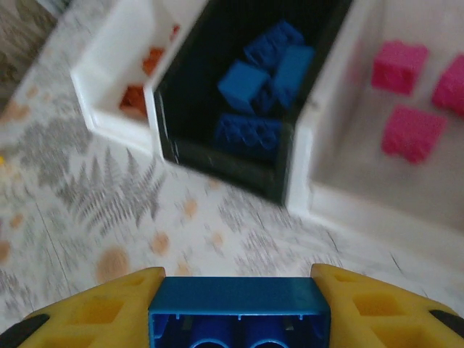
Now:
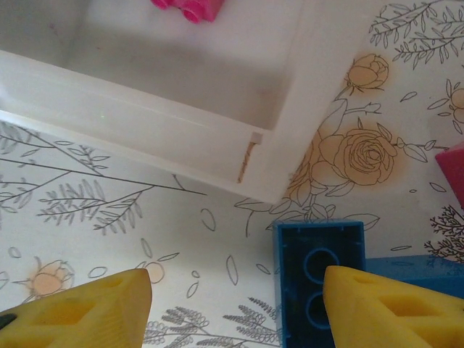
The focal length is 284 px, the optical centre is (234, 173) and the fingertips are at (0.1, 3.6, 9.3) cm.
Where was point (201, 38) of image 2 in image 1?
[414, 177]
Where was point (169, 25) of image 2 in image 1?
[390, 166]
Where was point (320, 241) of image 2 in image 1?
out of view
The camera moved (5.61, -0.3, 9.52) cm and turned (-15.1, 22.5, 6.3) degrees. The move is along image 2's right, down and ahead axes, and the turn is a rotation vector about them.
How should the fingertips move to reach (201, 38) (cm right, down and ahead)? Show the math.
Same point in image 1: (414, 177)
Lens distortion: small
Without the rotation = (414, 177) rotated by (15.1, -22.5, -6.3) degrees = (282, 93)
Parallax in x = 282 - 201 = 81 px
Pixels from centre = 282 - 234 = 48 px
Depth = (focal length * move right - pixels from centre * move ahead) / parallax = (284 * 5.61 - 48 * 9.52) / 81 = (1593.24 - 456.96) / 81 = 1136.28 / 81 = 14.0 cm
Right of the camera = (x - centre x) * depth / focal length = (201 - 234) * 14.0 / 284 = -1.6 cm
Down from the camera = (y - centre y) * depth / focal length = (38 - 173) * 14.0 / 284 = -6.7 cm
From the fingertips = (right, down, depth) - fingertips = (-1.6, -6.7, 14.0) - (0.1, 3.6, 9.3) = (-1.7, -10.3, 4.7) cm
Between the fingers? no
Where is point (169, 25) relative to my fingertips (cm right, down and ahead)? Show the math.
Same point in image 1: (390, 166)
Lens distortion: small
Without the rotation = (390, 166) rotated by (15.1, -22.5, -6.3) degrees = (263, 83)
Parallax in x = 263 - 169 = 94 px
Pixels from centre = 263 - 234 = 29 px
Depth = (focal length * move right - pixels from centre * move ahead) / parallax = (284 * 5.61 - 29 * 9.52) / 94 = (1593.24 - 276.08) / 94 = 1317.16 / 94 = 14.0 cm
Right of the camera = (x - centre x) * depth / focal length = (169 - 234) * 14.0 / 284 = -3.2 cm
Down from the camera = (y - centre y) * depth / focal length = (25 - 173) * 14.0 / 284 = -7.3 cm
From the fingertips = (right, down, depth) - fingertips = (-3.2, -7.3, 14.0) - (0.1, 3.6, 9.3) = (-3.3, -10.9, 4.7) cm
Between the fingers? no
